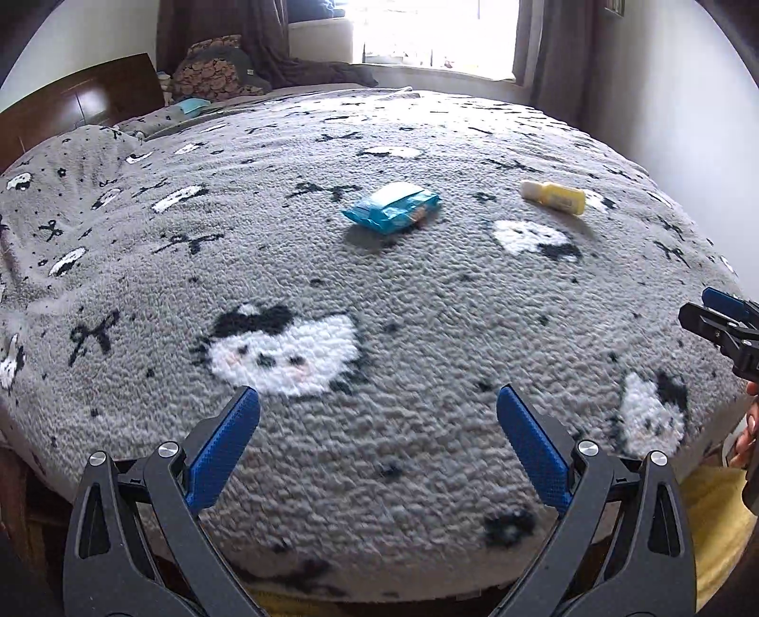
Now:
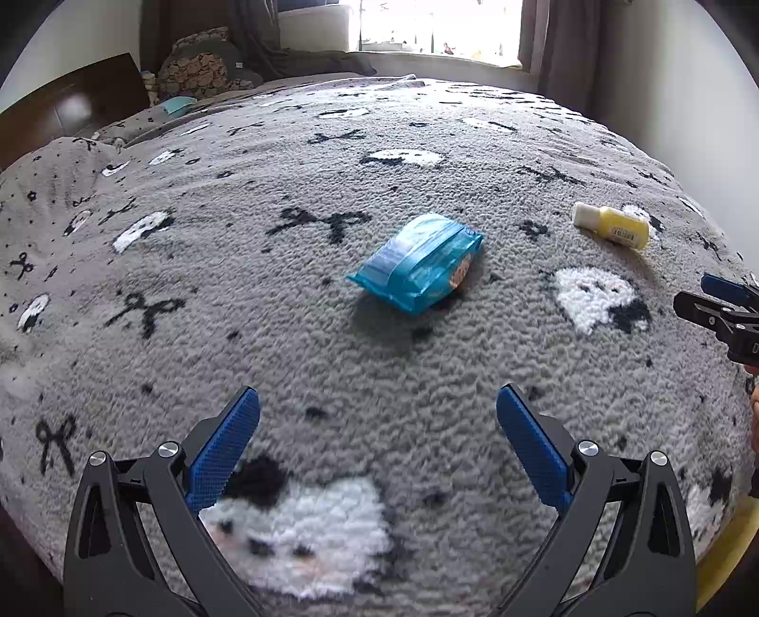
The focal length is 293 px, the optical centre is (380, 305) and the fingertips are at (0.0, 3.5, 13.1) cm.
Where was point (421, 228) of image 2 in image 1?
[394, 188]
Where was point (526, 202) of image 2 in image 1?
[483, 181]
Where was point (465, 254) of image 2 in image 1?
[423, 204]
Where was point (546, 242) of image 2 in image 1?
[492, 204]
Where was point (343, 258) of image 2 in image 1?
[340, 209]
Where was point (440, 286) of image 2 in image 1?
[403, 218]
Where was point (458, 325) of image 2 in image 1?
[414, 241]
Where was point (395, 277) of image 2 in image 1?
[373, 212]
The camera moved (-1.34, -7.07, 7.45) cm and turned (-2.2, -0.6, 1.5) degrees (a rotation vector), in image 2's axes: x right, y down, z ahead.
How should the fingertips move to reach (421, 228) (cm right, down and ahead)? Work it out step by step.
Same point in image 1: (394, 188)
Lens distortion: too large to triangulate
Estimated depth ≈ 17.7 cm
Right of the camera ≈ 2.6 cm
Down from the camera ≈ -4.8 cm
From the fingertips = (right, down, depth) − fingertips = (2.6, -4.8, 17.7) − (0.0, 3.5, 13.1) = (2.6, -8.3, 4.6) cm
Would closing now pinch that exact spot? no
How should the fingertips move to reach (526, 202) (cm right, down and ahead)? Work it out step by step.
Same point in image 1: (483, 181)
Lens distortion: too large to triangulate
Estimated depth ≈ 24.0 cm
Right of the camera ≈ 13.8 cm
Down from the camera ≈ -9.7 cm
From the fingertips = (right, down, depth) − fingertips = (13.8, -9.7, 24.0) − (0.0, 3.5, 13.1) = (13.8, -13.2, 10.9) cm
Would closing now pinch that exact spot? no
